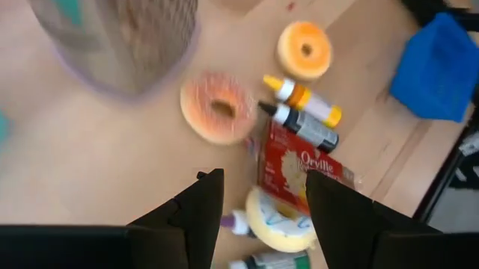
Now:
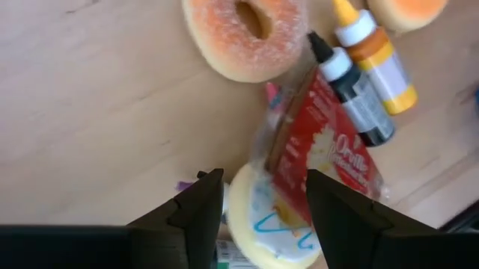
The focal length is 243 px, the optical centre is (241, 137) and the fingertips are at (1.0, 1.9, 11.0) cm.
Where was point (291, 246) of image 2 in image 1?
[294, 228]
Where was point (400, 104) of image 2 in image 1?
[334, 120]
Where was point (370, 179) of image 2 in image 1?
[338, 174]
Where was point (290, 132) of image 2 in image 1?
[265, 160]
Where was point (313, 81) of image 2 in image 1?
[271, 128]
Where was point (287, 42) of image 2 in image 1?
[246, 113]
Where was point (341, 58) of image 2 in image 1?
[283, 108]
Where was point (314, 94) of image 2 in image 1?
[273, 135]
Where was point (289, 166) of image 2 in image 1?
[271, 179]
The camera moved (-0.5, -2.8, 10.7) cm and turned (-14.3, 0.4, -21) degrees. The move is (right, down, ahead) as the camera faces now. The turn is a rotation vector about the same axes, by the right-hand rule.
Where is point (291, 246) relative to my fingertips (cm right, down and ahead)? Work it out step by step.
In image 1: (294, 228)
Lens distortion: small
Without the rotation = (294, 228) rotated by (14.3, -0.4, 21) degrees = (266, 176)
Shift in y = 176 − 246 = -70 px
Pixels from centre = 176 − 137 = 39 px
Depth = (focal length × move down − pixels from centre × move ahead) / shift = (243 × (-2.8) − 39 × 10.7) / (-70) = (-680.4 − 417.3) / (-70) = -1097.7 / (-70) = 15.7 cm
Right of the camera ≈ 3.2 cm
Down from the camera ≈ 7.2 cm
From the fingertips = (right, down, depth) − fingertips = (3.2, 7.2, 15.7) − (1.0, 1.9, 11.0) = (2.2, 5.3, 4.7) cm
Would closing now pinch that exact spot? no
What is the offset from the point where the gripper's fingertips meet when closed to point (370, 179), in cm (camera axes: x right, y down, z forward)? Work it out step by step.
In image 1: (338, 174)
Lens distortion: small
Without the rotation = (338, 174) rotated by (14.3, -0.4, 21) degrees = (325, 146)
Shift in x = 325 − 370 = -45 px
Pixels from centre = 325 − 241 = 84 px
Depth = (focal length × move right − pixels from centre × move ahead) / shift = (243 × (-0.5) − 84 × 10.7) / (-45) = (-121.5 − 898.8) / (-45) = -1020.3 / (-45) = 22.7 cm
Right of the camera ≈ 12.2 cm
Down from the camera ≈ 4.0 cm
From the fingertips = (right, down, depth) − fingertips = (12.2, 4.0, 22.7) − (1.0, 1.9, 11.0) = (11.2, 2.1, 11.7) cm
Would closing now pinch that exact spot? no
